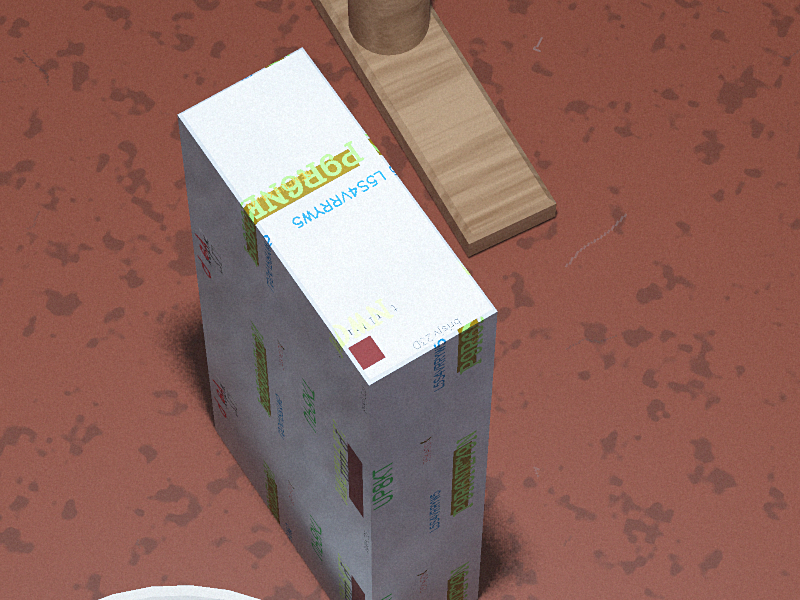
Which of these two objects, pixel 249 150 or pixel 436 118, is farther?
pixel 436 118

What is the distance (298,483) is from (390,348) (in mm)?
131

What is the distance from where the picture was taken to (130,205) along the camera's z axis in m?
0.93

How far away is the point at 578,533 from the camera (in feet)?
2.87

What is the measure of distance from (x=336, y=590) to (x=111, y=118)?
17.9cm

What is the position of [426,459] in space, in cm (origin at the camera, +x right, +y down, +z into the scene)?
(0.7, 4.0, 75.5)

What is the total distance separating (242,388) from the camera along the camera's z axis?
825 mm

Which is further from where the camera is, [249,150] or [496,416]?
[496,416]

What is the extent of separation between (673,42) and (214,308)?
217 millimetres

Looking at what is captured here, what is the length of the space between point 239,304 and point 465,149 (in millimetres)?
164

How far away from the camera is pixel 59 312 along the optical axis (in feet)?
2.98

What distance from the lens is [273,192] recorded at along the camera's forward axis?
0.72m

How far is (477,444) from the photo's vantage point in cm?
76.7

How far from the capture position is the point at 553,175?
0.93 m

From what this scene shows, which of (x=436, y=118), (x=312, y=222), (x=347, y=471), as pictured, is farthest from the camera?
(x=436, y=118)

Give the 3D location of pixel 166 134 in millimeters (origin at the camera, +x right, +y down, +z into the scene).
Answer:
(-72, -51, 936)

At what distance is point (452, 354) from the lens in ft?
2.33

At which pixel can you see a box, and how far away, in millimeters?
(339,340), 702 millimeters
